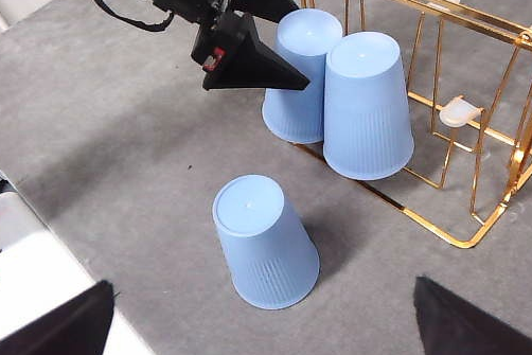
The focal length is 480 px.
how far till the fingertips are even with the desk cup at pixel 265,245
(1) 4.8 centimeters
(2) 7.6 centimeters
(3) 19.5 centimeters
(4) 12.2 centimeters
(3)
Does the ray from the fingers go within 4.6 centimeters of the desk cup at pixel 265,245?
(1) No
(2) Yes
(1)
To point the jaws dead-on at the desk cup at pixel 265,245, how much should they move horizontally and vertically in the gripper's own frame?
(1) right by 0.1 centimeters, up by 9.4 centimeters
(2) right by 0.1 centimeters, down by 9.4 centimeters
(2)
